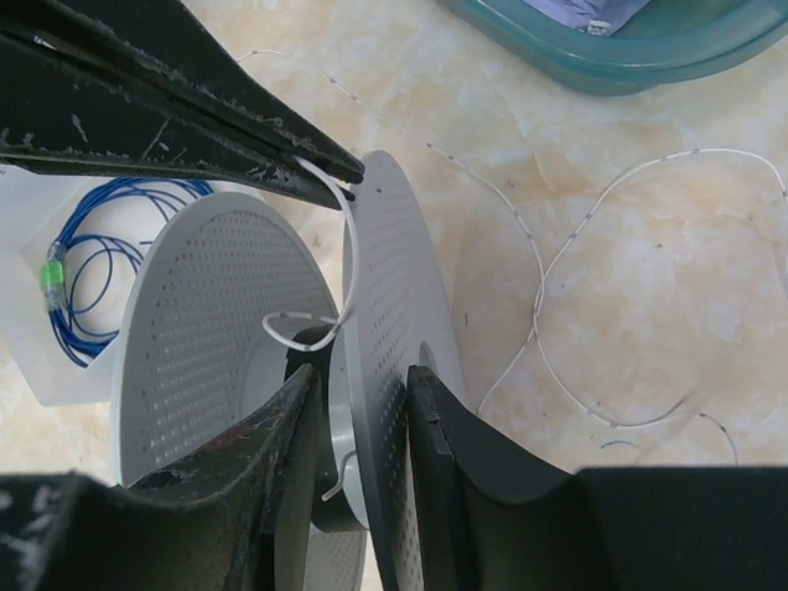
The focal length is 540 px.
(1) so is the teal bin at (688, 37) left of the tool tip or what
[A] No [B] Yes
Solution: [A] No
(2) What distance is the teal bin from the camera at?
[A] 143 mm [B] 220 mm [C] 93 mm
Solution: [B] 220 mm
